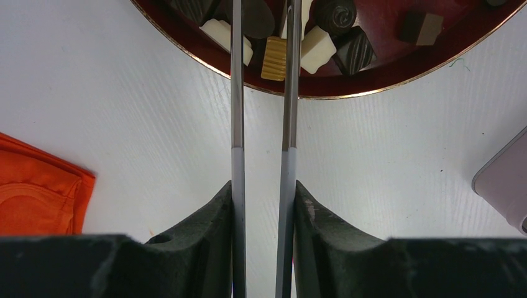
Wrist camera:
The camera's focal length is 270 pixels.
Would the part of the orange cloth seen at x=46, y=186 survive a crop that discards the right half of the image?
yes
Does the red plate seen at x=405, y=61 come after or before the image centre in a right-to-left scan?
before
